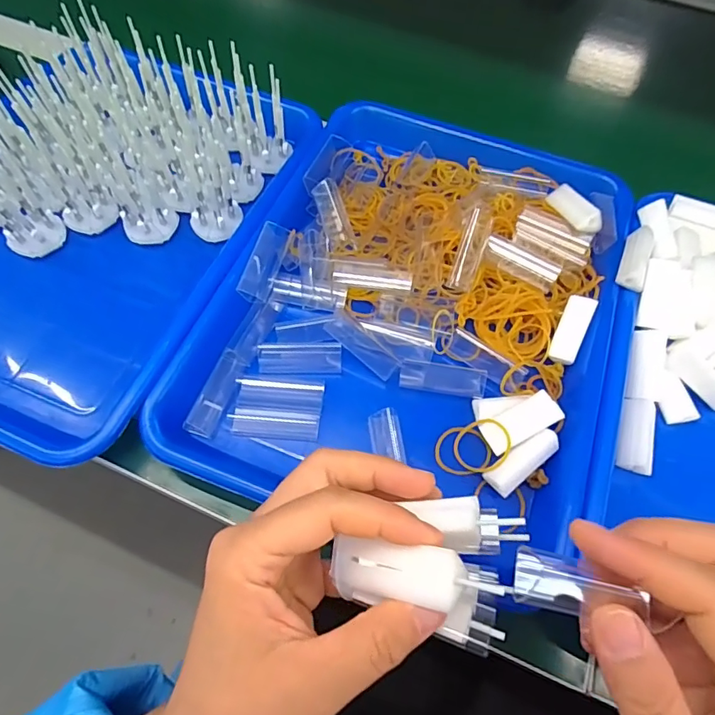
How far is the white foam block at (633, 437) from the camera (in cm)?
29.7
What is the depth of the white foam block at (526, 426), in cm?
28.4
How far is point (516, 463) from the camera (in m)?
0.276
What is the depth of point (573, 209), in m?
0.336
